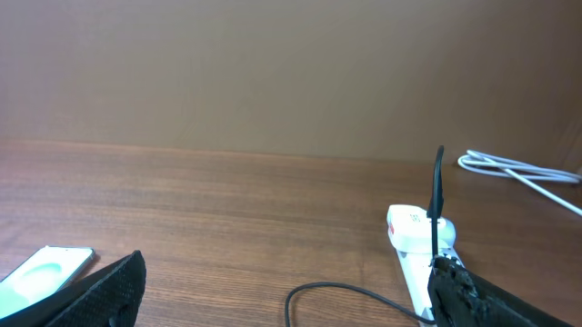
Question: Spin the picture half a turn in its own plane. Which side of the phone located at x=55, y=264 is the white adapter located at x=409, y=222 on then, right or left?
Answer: Left

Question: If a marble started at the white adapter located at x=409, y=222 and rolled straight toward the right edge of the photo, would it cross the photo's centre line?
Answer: No

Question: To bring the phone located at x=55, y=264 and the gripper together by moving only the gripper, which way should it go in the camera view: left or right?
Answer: Left

